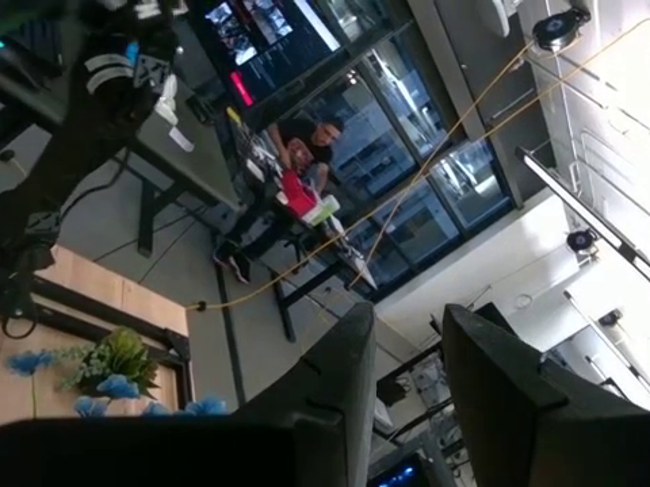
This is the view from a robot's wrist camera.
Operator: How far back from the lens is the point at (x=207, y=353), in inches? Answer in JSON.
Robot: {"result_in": 96.7}
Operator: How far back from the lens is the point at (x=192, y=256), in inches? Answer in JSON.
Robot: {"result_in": 116.9}
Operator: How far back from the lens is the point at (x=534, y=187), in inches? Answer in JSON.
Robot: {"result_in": 174.3}
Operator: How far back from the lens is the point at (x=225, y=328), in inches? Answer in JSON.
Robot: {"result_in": 108.5}
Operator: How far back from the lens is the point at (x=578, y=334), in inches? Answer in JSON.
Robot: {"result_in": 178.7}
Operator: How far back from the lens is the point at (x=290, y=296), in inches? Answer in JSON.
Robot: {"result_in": 141.7}
